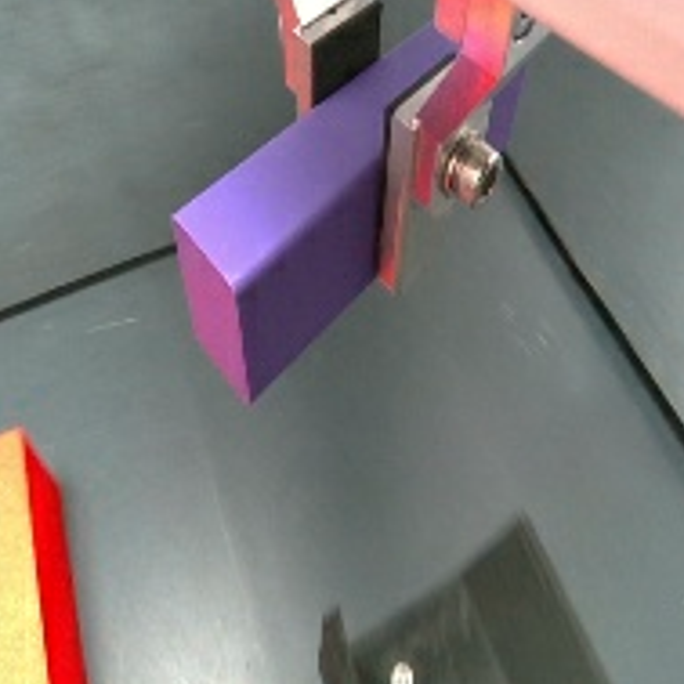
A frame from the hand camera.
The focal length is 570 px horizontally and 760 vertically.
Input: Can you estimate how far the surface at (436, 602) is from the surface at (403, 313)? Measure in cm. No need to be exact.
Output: 13
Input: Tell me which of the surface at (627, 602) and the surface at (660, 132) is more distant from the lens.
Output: surface at (660, 132)
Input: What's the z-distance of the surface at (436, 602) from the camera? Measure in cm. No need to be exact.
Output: 27
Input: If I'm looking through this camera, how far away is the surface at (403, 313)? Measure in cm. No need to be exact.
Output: 35
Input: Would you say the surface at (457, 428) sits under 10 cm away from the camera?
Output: No
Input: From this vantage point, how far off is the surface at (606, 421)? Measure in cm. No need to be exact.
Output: 33
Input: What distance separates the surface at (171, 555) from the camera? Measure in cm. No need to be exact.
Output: 28
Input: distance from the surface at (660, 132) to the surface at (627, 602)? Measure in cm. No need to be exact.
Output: 21
